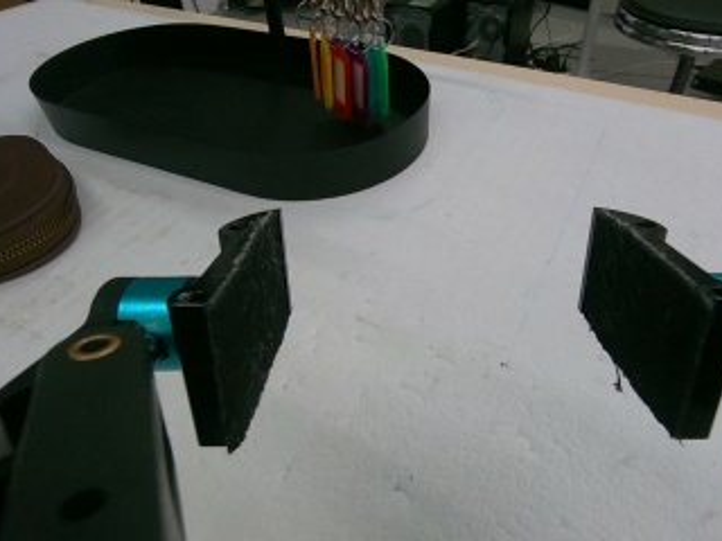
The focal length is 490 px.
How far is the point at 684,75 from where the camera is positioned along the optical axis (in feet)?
3.09

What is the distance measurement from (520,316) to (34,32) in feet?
1.91

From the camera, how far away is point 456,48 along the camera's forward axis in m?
1.62

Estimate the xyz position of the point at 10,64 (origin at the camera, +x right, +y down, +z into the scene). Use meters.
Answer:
(-0.316, -0.187, 0.465)

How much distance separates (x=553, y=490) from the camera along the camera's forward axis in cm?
15.4

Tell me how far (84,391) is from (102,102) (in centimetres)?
39.4

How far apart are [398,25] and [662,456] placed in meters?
1.58

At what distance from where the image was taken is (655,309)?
0.267 feet

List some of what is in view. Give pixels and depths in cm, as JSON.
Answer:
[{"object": "coloured key tags", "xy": [348, 71], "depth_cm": 29.2}]

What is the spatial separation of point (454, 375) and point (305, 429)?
59 mm

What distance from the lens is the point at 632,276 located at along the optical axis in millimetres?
88

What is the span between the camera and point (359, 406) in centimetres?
18.3

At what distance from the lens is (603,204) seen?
25.7 cm

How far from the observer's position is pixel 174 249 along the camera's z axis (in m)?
0.26

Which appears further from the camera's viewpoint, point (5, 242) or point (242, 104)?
point (242, 104)

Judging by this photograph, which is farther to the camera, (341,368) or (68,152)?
(68,152)

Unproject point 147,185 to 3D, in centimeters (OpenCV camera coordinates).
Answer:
(-12.7, -5.1, 30.3)

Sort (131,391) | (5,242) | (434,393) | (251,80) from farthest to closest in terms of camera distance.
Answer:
(251,80) → (5,242) → (434,393) → (131,391)
